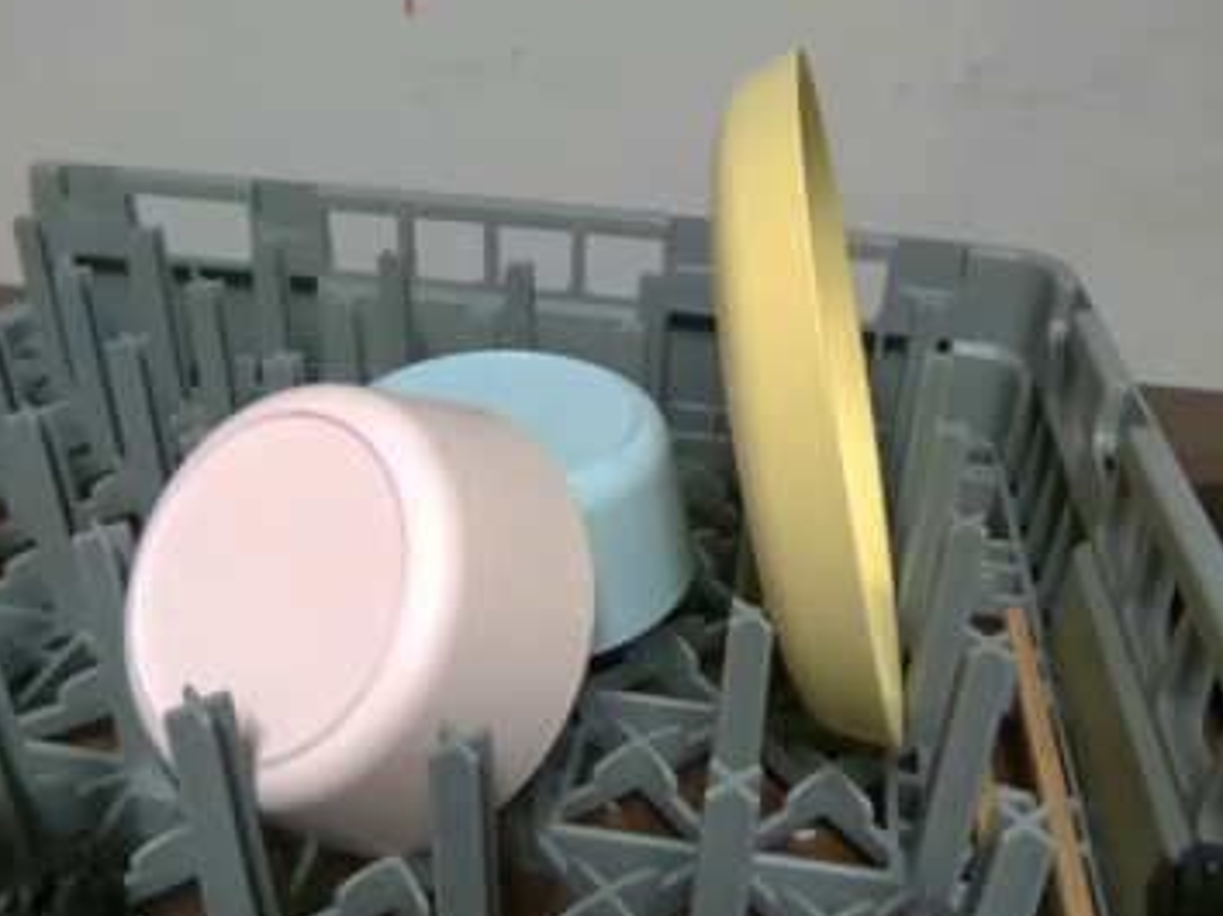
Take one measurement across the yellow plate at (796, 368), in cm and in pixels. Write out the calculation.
True span ≈ 15.2 cm
Edges: (752, 76), (846, 733)
Span in the image = sqrt((846 - 752)^2 + (733 - 76)^2) = 664 px
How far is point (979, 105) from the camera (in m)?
0.548
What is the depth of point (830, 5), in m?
0.535
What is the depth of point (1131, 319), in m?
0.591
